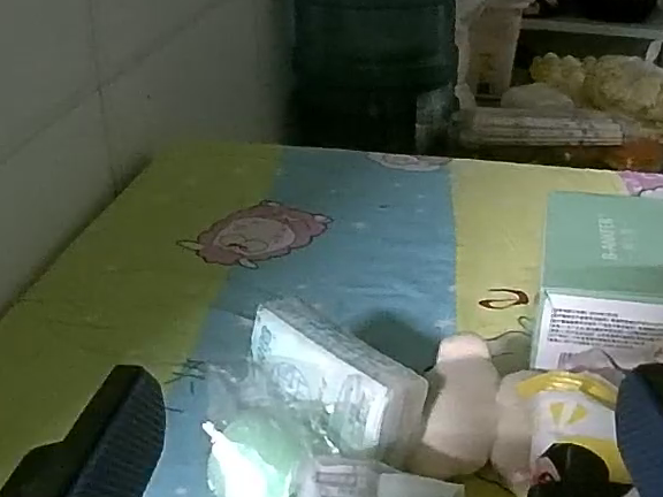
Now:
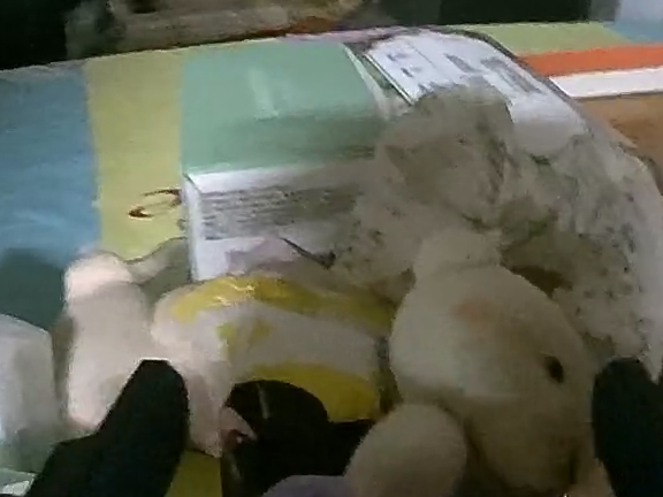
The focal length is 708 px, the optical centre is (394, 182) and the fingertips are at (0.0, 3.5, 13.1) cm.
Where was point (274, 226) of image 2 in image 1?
[599, 341]
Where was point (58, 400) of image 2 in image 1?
[420, 427]
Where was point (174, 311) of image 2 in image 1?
[518, 386]
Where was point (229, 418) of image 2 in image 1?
[544, 464]
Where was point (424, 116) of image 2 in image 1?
out of view
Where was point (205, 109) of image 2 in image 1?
[563, 241]
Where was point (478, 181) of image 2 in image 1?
out of view
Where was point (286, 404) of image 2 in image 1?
[583, 462]
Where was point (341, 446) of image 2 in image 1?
[612, 495]
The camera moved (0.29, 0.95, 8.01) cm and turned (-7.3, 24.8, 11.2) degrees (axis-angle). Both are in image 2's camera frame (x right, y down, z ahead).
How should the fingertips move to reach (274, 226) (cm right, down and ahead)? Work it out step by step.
Match in image 1: (599, 341)
Lens distortion: too large to triangulate
Depth by eye ≈ 20.6 cm
Right of the camera = (x - centre x) * depth / focal length = (274 - 394) * 20.6 / 708 = -3.5 cm
Down from the camera = (y - centre y) * depth / focal length = (226 - 182) * 20.6 / 708 = 1.3 cm
Offset = (right, down, depth) - fingertips = (-3.5, 1.3, 20.6) - (0.0, 3.5, 13.1) = (-3.5, -2.2, 7.5) cm
Would closing now pinch that exact spot? no
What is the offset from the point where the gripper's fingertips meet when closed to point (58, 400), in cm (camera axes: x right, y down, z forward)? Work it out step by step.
Match in image 1: (420, 427)
Lens distortion: too large to triangulate
Depth by eye ≈ 16.2 cm
Right of the camera ≈ -8.7 cm
Down from the camera ≈ 5.7 cm
Offset = (right, down, depth) - fingertips = (-8.7, 5.7, 16.2) - (0.0, 3.5, 13.1) = (-8.7, 2.2, 3.1) cm
Would closing now pinch that exact spot? no
